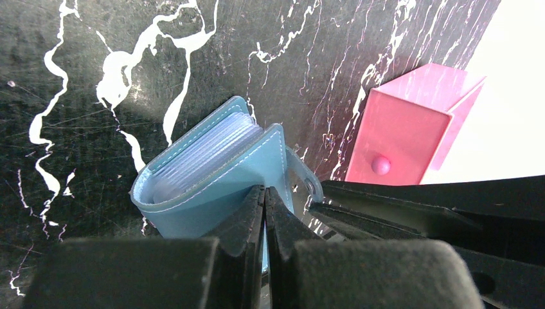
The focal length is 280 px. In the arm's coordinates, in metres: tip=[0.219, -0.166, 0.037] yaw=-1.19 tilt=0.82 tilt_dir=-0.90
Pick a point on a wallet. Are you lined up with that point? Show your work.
Wallet: pixel (231, 156)
Spot straight below the gripper: (228, 165)
Gap right in the picture: about -0.013 m
Gap up in the picture: about 0.027 m
Picture right, in the arm's axes = (cos(yaw), sin(yaw)) = (cos(-1.19), sin(-1.19)) = (0.372, -0.928)
Picture up, in the arm's axes = (-sin(yaw), cos(yaw)) = (0.928, 0.372)
Move = gap right * picture right + gap up * picture up = -0.013 * (0.372, -0.928) + 0.027 * (0.928, 0.372) = (0.020, 0.022) m
Goal = tip + move = (0.219, -0.166) + (0.020, 0.022) = (0.239, -0.144) m
Length of the move = sqrt(0.020^2 + 0.022^2) = 0.030 m
Lined up (within 0.02 m)? 0.030 >= 0.02, so no
